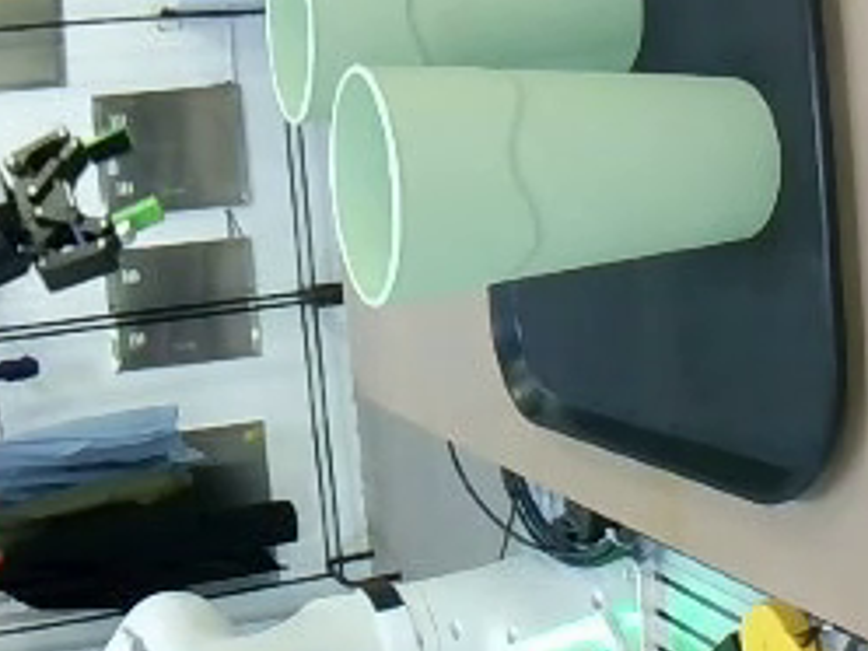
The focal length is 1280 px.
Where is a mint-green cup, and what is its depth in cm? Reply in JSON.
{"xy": [477, 180], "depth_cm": 42.5}
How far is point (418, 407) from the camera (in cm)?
97.4
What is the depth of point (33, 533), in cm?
397.1
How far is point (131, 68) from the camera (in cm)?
408.1
